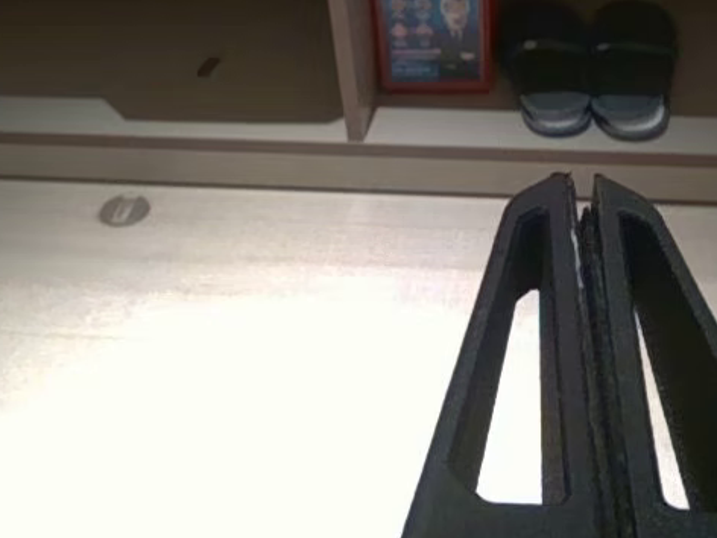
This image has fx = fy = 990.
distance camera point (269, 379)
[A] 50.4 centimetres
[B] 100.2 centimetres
B
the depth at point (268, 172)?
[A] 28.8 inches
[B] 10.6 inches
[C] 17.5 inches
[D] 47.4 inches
D
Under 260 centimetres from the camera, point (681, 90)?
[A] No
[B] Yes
B
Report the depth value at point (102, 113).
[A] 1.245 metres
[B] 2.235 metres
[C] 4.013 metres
A
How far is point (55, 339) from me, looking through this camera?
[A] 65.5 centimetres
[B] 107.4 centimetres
B
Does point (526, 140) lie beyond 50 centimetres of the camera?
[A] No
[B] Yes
B
